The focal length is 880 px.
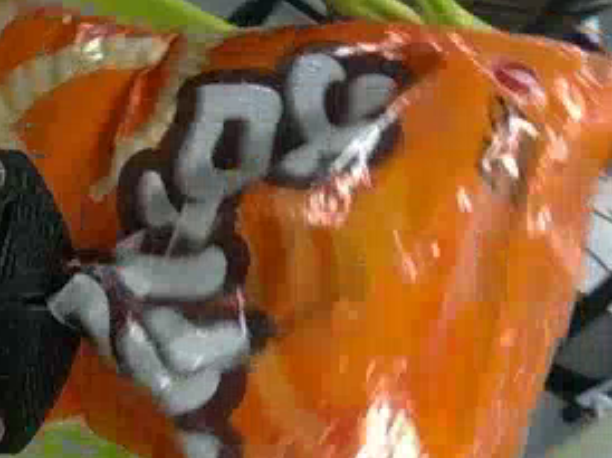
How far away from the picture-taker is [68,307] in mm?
167

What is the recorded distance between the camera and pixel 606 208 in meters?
2.730

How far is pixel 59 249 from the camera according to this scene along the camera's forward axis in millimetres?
174

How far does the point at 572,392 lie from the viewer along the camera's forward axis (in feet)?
6.670

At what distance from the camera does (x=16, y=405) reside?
0.500ft

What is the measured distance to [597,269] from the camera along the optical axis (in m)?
2.452
